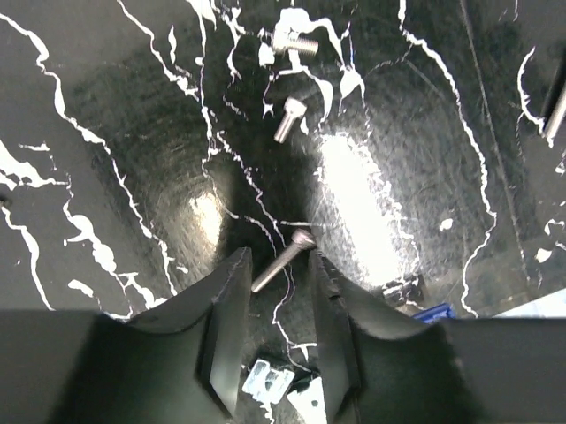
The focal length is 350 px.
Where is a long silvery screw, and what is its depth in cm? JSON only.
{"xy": [284, 41], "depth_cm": 13.0}
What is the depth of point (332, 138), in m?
0.140
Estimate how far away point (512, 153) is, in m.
0.143
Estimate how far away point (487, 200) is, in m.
0.148
